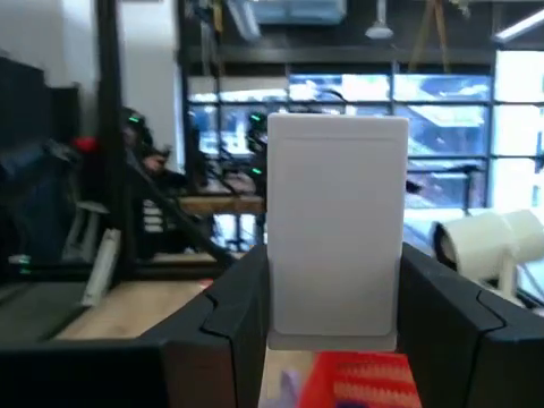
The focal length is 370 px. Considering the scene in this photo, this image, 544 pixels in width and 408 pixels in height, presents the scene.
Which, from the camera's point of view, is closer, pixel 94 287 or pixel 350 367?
pixel 350 367

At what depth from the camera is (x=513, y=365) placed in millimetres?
49

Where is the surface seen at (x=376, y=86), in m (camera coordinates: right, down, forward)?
(1.201, -1.340, 4.120)

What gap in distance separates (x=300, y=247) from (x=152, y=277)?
0.725 m

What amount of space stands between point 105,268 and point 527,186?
470.3 centimetres

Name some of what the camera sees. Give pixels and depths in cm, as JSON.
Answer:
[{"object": "white block", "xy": [337, 222], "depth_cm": 9.5}]

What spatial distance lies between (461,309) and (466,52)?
477.4 cm

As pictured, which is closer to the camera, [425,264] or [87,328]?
[425,264]

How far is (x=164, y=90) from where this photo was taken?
127.27 inches

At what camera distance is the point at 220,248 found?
0.758 m

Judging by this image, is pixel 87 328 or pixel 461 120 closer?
pixel 87 328

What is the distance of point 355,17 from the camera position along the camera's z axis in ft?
13.174

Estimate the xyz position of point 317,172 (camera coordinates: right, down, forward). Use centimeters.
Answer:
(1.2, -0.8, 9.4)

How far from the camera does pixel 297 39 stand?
4121 millimetres

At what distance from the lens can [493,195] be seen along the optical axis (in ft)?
13.480

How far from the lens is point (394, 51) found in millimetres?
4028

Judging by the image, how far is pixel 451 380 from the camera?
6.6 centimetres

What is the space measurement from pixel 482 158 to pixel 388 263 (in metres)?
4.683
